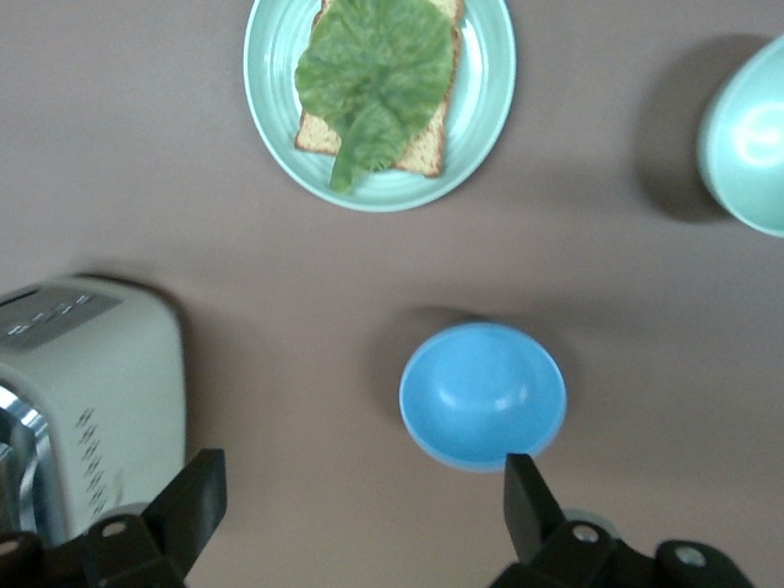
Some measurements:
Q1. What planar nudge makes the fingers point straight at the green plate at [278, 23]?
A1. 0.078 m left / 0.251 m up

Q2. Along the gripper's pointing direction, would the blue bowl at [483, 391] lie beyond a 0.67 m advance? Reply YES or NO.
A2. NO

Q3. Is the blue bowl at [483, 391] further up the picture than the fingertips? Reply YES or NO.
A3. YES

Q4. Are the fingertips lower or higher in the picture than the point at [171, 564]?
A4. higher

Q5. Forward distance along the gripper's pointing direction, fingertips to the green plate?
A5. 0.212 m

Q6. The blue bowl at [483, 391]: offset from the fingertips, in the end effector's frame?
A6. 0.091 m right / 0.047 m down / 0.273 m forward

